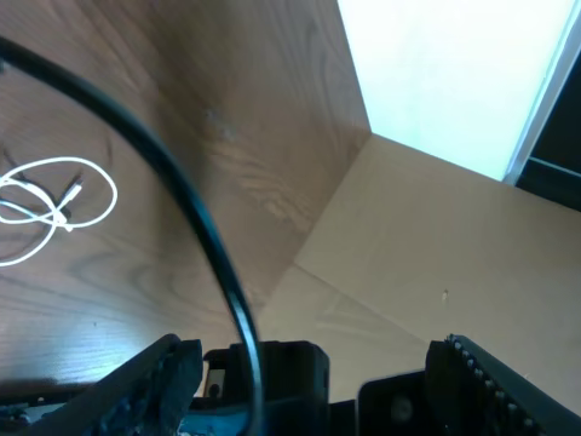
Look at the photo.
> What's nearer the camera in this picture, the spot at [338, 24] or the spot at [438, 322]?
The spot at [338, 24].
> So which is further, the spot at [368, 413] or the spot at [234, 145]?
The spot at [234, 145].
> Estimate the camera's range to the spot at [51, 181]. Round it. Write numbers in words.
Sixteen inches.
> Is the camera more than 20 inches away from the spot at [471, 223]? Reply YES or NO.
YES.
